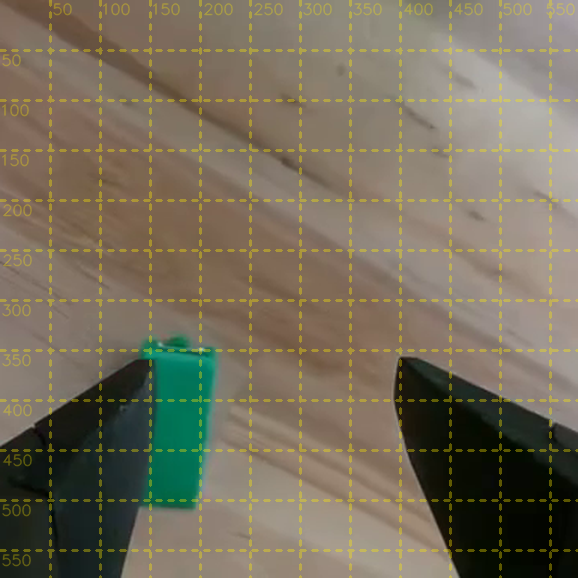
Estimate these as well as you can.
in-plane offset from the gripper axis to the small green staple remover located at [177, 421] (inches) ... 0.9 left, 0.6 down
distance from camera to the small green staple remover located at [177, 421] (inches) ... 4.8
